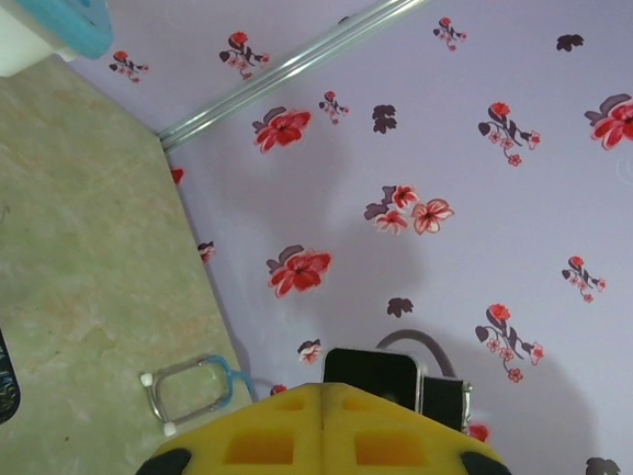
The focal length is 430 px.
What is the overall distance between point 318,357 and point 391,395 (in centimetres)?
55.3

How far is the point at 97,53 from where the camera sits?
0.985 ft

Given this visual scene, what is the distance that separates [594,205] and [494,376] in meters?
0.308

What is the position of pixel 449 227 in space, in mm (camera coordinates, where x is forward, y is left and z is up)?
(710, -219, 16)

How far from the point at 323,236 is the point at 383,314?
17.0cm

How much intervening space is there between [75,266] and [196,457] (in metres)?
0.439

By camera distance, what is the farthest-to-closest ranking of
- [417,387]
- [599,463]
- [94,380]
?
[599,463] > [94,380] > [417,387]

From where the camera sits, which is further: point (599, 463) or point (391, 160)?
point (391, 160)

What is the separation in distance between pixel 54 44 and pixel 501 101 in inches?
26.50

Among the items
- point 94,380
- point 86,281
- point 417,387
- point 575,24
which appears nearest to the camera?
point 417,387

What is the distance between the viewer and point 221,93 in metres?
0.835

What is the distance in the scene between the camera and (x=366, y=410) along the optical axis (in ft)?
0.252

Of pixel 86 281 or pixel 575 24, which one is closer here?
pixel 86 281

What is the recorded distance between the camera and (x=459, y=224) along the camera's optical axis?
70.8 centimetres

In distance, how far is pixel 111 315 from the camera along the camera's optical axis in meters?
0.450

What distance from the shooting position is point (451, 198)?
0.720 meters

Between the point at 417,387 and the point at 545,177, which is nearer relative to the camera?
the point at 417,387

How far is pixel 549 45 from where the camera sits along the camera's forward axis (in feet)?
2.411

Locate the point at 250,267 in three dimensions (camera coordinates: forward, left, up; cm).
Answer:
(77.8, 11.9, -5.4)

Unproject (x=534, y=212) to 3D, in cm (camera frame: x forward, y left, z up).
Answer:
(68.4, -34.9, 4.0)

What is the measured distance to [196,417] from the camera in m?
0.498

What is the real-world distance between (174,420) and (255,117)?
1.897ft

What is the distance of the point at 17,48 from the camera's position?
0.284 m
